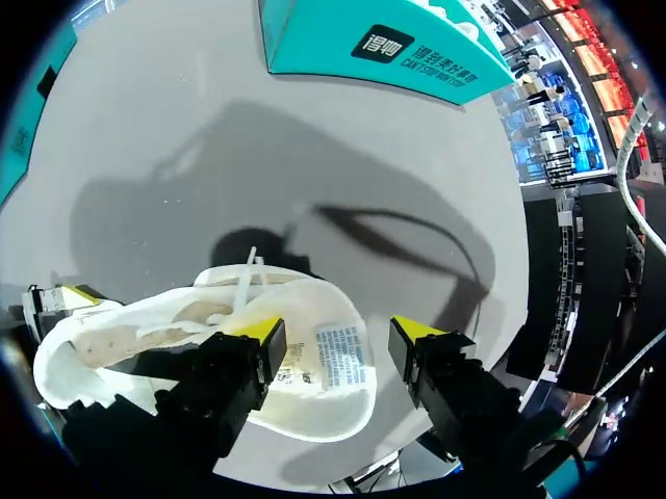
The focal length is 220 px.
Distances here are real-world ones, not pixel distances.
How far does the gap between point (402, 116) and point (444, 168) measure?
10.1 centimetres

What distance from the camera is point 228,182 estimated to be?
0.573ft

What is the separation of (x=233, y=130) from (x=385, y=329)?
0.268 m

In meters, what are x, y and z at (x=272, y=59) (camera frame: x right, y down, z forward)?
(-0.069, -0.188, 0.167)

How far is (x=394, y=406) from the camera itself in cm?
24.9

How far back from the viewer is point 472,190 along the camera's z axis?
12.85 inches

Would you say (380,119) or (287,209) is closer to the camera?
(287,209)

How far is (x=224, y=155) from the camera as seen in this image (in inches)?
6.78

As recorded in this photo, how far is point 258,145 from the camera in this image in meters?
0.185

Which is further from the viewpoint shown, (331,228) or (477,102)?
(477,102)

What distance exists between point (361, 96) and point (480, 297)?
381mm

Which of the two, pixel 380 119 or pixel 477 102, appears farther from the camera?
pixel 477 102

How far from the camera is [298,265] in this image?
0.659ft

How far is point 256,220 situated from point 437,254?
0.230 meters

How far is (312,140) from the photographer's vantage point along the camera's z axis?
8.18 inches

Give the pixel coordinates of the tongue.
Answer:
(339, 359)

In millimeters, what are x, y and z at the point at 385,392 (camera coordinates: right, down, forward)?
(65, 207, 242)

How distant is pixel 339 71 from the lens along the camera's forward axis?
0.205m
